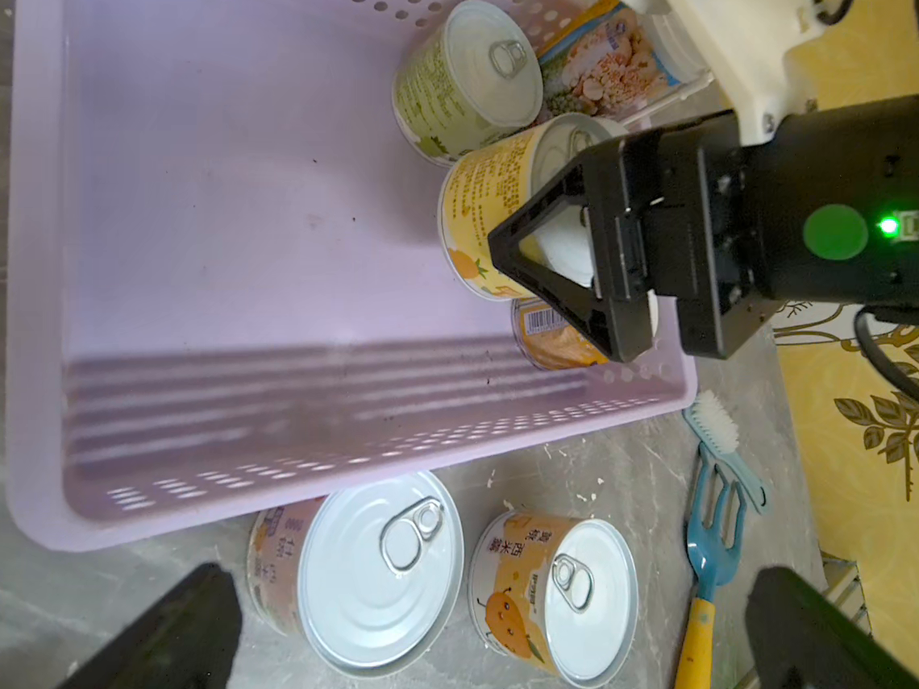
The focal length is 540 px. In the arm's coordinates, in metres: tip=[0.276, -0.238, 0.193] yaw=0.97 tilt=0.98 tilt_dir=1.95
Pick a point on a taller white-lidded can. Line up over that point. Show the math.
Taller white-lidded can: at (354, 571)
Where the gripper would land: (205, 518)
Gap right in the picture: about 0.042 m
Gap up in the picture: about -0.017 m
Picture right, in the arm's axes = (cos(yaw), sin(yaw)) = (cos(0.97), sin(0.97)) = (0.565, 0.825)
Picture up, in the arm's axes = (-sin(yaw), cos(yaw)) = (-0.825, 0.565)
Move = gap right * picture right + gap up * picture up = 0.042 * (0.565, 0.825) + (-0.017) * (-0.825, 0.565) = (0.038, 0.025) m
New position = tip + move = (0.276, -0.238) + (0.038, 0.025) = (0.314, -0.213) m
Distance to move = sqrt(0.038^2 + 0.025^2) = 0.045 m
Lined up before the move (within 0.02 m)? 0.045 >= 0.02, so no
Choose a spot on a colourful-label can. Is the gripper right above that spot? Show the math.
Colourful-label can: at (553, 568)
Where the gripper would land: (205, 518)
Gap right in the picture: about 0.155 m
Gap up in the picture: about -0.027 m
Picture right, in the arm's axes = (cos(yaw), sin(yaw)) = (cos(0.97), sin(0.97)) = (0.565, 0.825)
Picture up, in the arm's axes = (-sin(yaw), cos(yaw)) = (-0.825, 0.565)
Move = gap right * picture right + gap up * picture up = 0.155 * (0.565, 0.825) + (-0.027) * (-0.825, 0.565) = (0.110, 0.113) m
New position = tip + move = (0.276, -0.238) + (0.110, 0.113) = (0.386, -0.125) m
Distance to move = sqrt(0.110^2 + 0.113^2) = 0.158 m
Lined up (within 0.02 m)? 0.158 >= 0.02, so no
